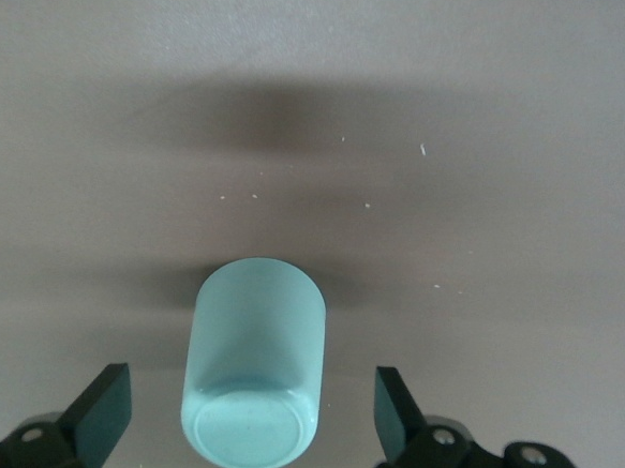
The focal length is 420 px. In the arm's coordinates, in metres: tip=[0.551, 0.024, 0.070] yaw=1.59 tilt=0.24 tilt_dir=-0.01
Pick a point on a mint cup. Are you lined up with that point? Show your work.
Mint cup: at (256, 344)
Spot straight below the gripper: (257, 376)
Gap right in the image ≈ -0.001 m
Gap up in the image ≈ 0.006 m
Image right, in the arm's axes = (cos(yaw), sin(yaw)) = (cos(1.59), sin(1.59)) = (-0.019, 1.000)
Image up, in the arm's axes = (-sin(yaw), cos(yaw)) = (-1.000, -0.019)
Move = gap right × image right + gap up × image up = -0.001 × (-0.019, 1.000) + 0.006 × (-1.000, -0.019) = (-0.006, -0.001) m
New position = tip + move = (0.551, 0.024) + (-0.006, -0.001) = (0.545, 0.023) m
Distance to move = √((-0.006)² + (-0.001)²) = 0.006 m
Lined up (within 0.02 m)? 0.006 < 0.02, so yes
